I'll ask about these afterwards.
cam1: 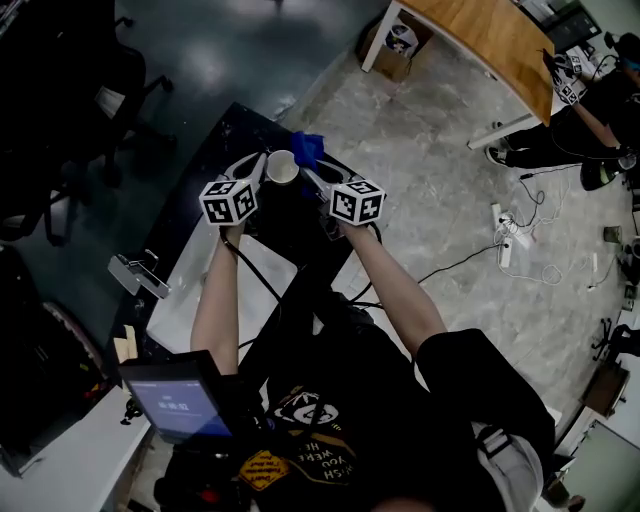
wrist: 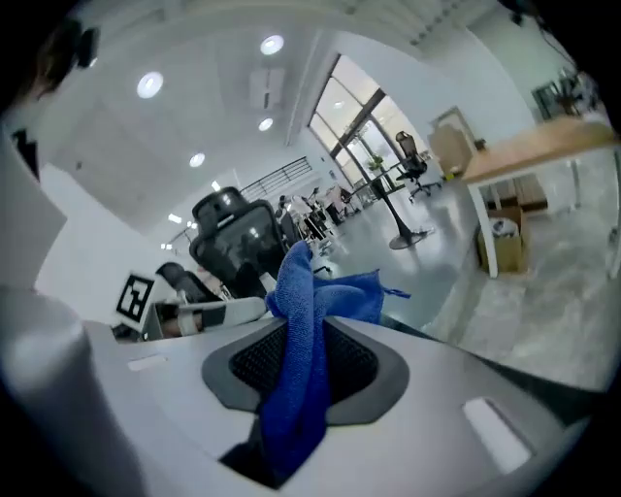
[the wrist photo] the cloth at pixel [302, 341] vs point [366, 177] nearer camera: The cloth at pixel [302, 341].
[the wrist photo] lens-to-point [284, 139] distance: 19.1 feet.
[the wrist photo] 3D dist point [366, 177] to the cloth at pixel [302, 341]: 20.3 feet.
